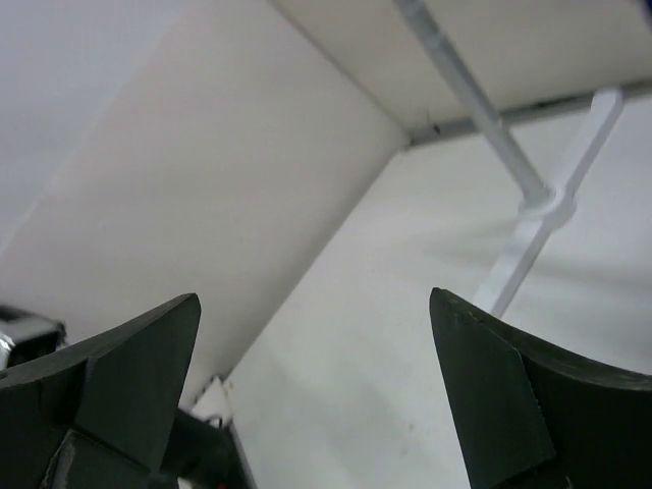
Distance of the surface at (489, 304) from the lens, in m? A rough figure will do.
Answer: From where the picture was taken, the surface at (489, 304) is about 0.43 metres away.
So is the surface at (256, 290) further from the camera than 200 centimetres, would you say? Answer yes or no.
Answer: no
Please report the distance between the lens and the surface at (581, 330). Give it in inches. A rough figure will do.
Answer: The estimated depth of the surface at (581, 330) from the camera is 14 inches.
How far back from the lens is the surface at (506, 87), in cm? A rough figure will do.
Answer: From the lens, the surface at (506, 87) is about 68 centimetres away.
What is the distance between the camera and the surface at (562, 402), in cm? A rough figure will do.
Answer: From the lens, the surface at (562, 402) is about 7 centimetres away.
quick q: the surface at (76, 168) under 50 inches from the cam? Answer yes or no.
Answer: yes
